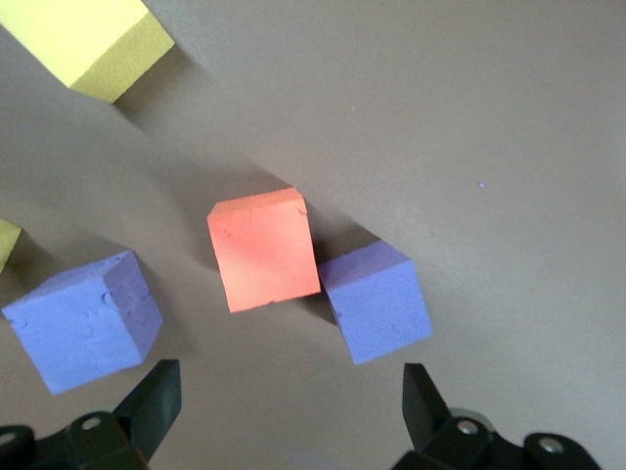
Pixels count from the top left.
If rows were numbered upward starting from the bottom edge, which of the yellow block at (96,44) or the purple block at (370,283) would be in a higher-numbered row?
the yellow block

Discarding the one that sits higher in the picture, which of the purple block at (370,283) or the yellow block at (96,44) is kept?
the purple block

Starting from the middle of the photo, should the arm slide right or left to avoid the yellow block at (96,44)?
right

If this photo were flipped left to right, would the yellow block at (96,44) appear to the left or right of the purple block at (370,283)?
right

